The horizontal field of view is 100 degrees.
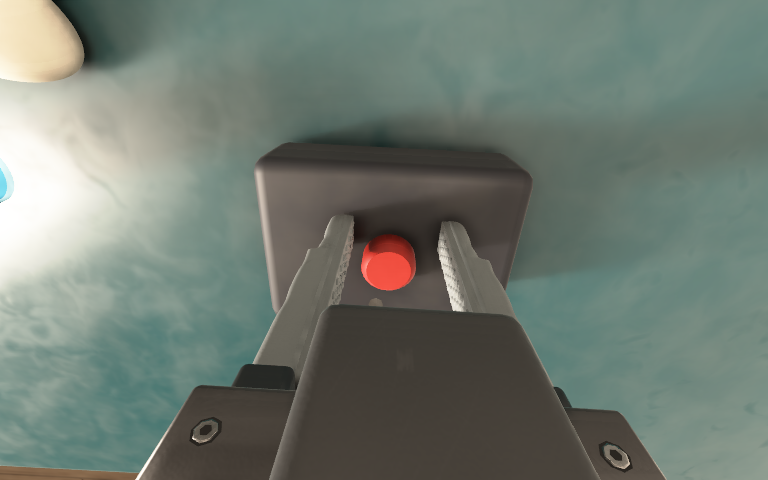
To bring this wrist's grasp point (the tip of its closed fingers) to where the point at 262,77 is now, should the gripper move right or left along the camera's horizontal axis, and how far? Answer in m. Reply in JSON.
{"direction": "left", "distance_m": 0.075}

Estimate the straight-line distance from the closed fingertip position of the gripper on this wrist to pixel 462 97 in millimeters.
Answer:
88

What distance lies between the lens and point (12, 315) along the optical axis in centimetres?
26.7

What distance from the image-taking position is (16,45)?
0.151 m

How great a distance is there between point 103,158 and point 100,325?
0.492 feet

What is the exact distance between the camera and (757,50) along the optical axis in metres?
0.171

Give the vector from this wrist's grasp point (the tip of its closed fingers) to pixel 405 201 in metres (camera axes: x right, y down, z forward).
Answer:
(0.004, -0.015, -0.008)

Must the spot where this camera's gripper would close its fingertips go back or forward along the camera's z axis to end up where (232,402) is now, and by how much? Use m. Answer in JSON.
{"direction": "back", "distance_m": 0.110}

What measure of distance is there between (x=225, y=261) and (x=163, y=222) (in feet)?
0.157

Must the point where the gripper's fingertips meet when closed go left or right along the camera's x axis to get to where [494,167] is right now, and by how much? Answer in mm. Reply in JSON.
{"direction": "right", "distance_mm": 48}

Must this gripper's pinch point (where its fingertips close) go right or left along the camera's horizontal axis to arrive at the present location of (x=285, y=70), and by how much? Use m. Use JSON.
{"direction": "left", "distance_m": 0.061}

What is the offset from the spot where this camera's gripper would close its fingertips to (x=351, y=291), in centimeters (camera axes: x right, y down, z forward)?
(-2.5, 3.3, 1.8)

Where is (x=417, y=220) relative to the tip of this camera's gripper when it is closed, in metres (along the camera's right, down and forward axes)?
(0.011, -0.006, -0.003)

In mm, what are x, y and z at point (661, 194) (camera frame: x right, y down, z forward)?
(177, -29, 207)

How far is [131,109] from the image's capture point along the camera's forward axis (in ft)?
0.630

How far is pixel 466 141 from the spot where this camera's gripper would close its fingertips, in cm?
7.5

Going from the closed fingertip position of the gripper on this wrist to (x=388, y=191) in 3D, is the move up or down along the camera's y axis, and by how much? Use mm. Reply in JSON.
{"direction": "up", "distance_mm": 20}

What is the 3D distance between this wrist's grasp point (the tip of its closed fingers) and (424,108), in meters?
0.077

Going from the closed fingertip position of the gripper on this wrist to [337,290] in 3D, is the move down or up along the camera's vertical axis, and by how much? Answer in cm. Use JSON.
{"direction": "down", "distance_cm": 2.2}

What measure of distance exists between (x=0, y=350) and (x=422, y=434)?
1.419 feet
